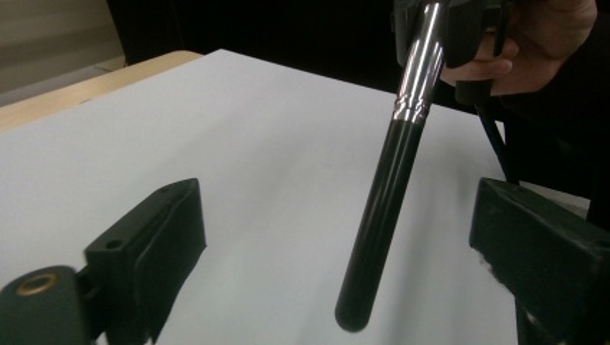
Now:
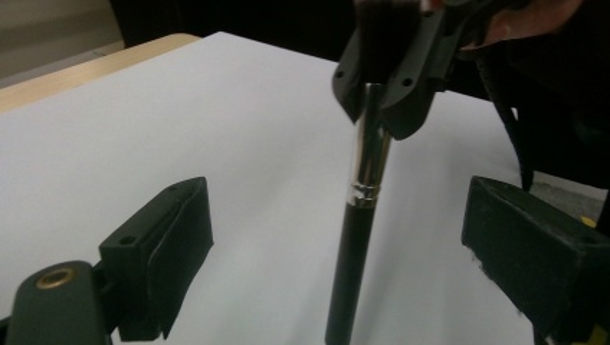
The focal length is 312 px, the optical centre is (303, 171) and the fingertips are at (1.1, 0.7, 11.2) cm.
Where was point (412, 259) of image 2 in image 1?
[415, 261]
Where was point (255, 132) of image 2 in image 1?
[255, 143]
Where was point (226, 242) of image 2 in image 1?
[221, 245]
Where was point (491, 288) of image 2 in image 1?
[500, 291]
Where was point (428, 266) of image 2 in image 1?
[431, 268]
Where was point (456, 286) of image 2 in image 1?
[459, 287]
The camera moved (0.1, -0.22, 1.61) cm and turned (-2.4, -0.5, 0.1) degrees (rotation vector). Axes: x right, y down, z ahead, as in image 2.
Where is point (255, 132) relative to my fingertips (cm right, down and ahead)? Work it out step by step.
Match in image 1: (255, 143)
Lens distortion: small
With the camera's turn undone = (255, 143) rotated by (2.4, 0.5, -0.1) degrees = (258, 130)
Disparity in x = 258 - 255 = 3 px, too small to triangulate
Depth by eye ≈ 33.0 cm
Right of the camera = (x - centre x) × depth / focal length = (255 - 303) × 33.0 / 312 = -5.1 cm
Down from the camera = (y - centre y) × depth / focal length = (132 - 171) × 33.0 / 312 = -4.1 cm
Offset = (right, down, depth) - fingertips = (-5.1, -4.1, 33.0) - (1.1, 0.7, 11.2) = (-6.2, -4.8, 21.8) cm
Would closing now pinch that exact spot? no
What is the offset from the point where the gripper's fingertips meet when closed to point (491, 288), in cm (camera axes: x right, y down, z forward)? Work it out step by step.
Match in image 1: (500, 291)
Lens distortion: small
With the camera's turn undone = (500, 291) rotated by (2.4, 0.5, -0.1) degrees = (501, 277)
Disparity in y = 277 - 288 = -11 px
Pixels from centre = 277 - 171 = 106 px
Depth = (focal length × move down - pixels from centre × move ahead) / disparity = (312 × (-0.22) - 106 × 1.61) / (-11) = (-68.64 - 170.66) / (-11) = -239.3 / (-11) = 21.8 cm
Right of the camera = (x - centre x) × depth / focal length = (491 - 303) × 21.8 / 312 = 13.1 cm
Down from the camera = (y - centre y) × depth / focal length = (288 - 171) × 21.8 / 312 = 8.2 cm
Offset = (right, down, depth) - fingertips = (13.1, 8.2, 21.8) - (1.1, 0.7, 11.2) = (12.0, 7.5, 10.6) cm
Would closing now pinch that exact spot? no
